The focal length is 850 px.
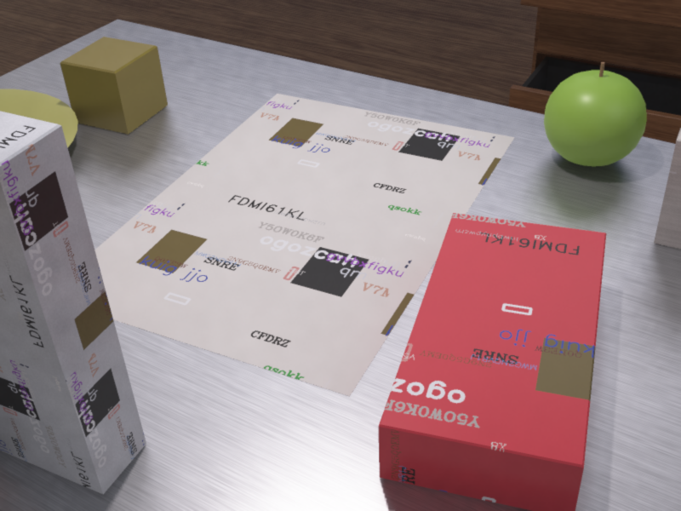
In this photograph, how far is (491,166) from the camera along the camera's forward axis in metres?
0.622

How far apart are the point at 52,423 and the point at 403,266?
0.235m

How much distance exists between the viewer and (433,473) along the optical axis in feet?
1.273

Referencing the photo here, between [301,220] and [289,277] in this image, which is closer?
[289,277]

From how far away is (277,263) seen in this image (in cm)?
53.9

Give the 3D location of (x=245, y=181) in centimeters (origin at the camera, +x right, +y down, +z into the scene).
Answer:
(-6.9, -5.4, 62.0)

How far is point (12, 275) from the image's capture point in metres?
0.327

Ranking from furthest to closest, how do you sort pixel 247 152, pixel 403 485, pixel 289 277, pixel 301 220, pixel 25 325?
pixel 247 152, pixel 301 220, pixel 289 277, pixel 403 485, pixel 25 325

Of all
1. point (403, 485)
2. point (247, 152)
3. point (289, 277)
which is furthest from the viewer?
point (247, 152)

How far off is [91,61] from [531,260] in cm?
39.3

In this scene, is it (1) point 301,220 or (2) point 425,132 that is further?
(2) point 425,132

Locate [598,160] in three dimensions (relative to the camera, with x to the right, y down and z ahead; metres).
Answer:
(0.180, -0.066, 0.593)

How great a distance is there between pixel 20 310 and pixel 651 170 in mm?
450

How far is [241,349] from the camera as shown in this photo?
47.7cm

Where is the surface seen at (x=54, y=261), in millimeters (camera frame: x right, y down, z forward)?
(-112, 2, 331)

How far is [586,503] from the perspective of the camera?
1.265 feet

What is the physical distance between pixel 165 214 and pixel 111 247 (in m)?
0.047

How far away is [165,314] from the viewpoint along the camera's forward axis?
50.4 cm

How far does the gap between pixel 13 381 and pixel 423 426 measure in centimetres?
18.3

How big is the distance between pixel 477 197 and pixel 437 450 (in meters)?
0.254

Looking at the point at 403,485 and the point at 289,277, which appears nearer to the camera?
the point at 403,485

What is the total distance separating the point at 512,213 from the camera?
57.3cm

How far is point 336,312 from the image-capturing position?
49.9 centimetres
